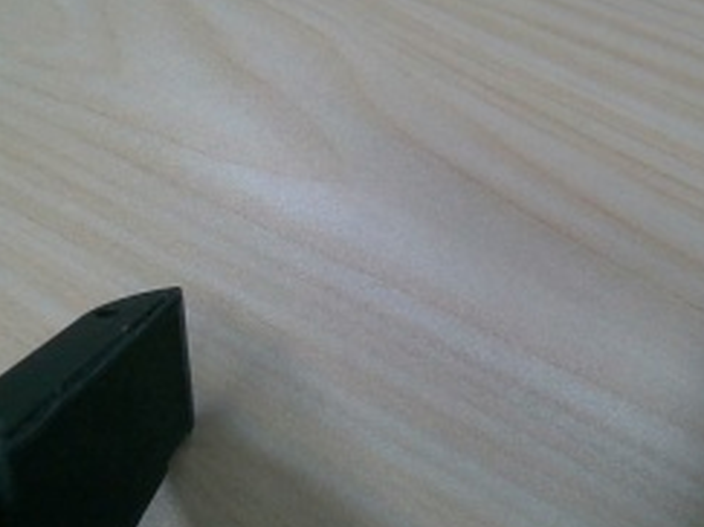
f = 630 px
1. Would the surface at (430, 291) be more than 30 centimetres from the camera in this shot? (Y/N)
N
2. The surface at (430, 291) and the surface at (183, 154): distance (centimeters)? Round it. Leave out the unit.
6
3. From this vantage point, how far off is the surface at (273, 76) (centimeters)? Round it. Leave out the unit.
13
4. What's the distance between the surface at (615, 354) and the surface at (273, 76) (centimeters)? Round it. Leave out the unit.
9
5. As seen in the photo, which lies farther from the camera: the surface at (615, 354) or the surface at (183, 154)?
surface at (183, 154)
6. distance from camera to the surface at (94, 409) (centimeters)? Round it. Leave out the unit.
7
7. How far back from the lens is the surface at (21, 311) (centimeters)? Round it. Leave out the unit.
11
